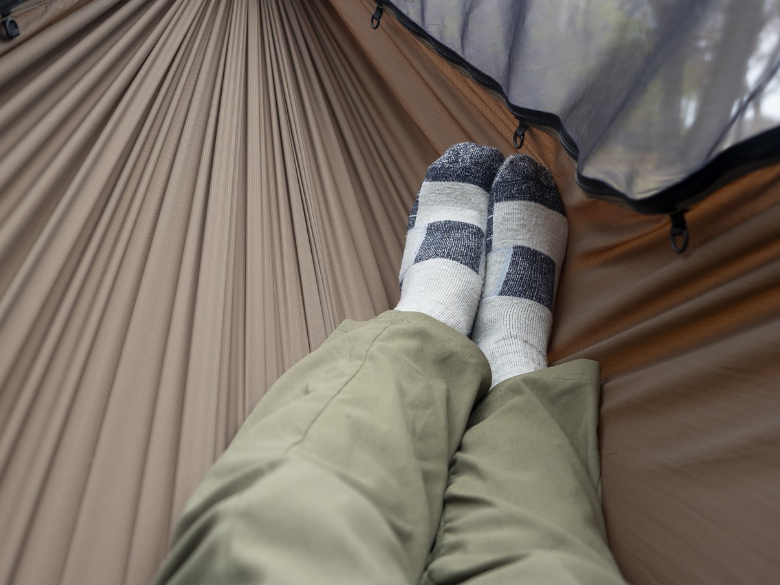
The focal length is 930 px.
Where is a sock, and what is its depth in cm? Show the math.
Position in the image: (521, 269)
Opposite edges: (511, 376), (531, 158)
Apparent size = √((531 − 511)² + (376 − 158)²) = 219 px
Real size ≈ 25.0 cm
Depth = focal length × real size ÷ apparent size = 930 × 25.0 ÷ 219 = 106.2 cm
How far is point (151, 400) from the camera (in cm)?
85.6
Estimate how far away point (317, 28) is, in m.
1.410
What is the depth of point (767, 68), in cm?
67.7
